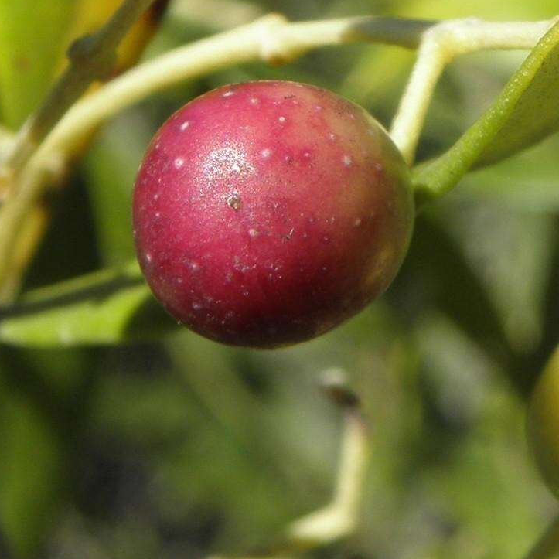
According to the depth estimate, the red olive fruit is 10.0 cm from the camera.
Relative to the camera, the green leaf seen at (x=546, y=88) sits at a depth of 10.2 cm.
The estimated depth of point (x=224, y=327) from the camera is 10.3 cm.
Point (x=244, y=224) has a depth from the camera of 10.0 cm.
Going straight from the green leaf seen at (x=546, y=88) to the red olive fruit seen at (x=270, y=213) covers 1.6 cm.
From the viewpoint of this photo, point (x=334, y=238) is 10.1 cm away.
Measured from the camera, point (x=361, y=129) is 10.3 cm away.
